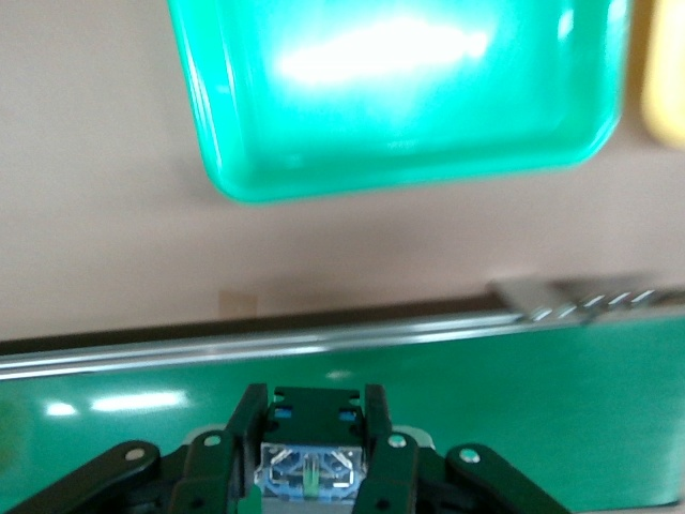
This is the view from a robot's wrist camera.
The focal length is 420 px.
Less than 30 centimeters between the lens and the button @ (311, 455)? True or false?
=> true
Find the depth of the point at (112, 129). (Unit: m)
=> approximately 0.274 meters
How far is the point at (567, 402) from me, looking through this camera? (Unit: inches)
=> approximately 10.1 inches
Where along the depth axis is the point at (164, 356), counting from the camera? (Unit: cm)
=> approximately 25.9 centimeters
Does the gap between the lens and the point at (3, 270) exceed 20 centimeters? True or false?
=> true
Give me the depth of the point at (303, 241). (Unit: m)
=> approximately 0.299 meters
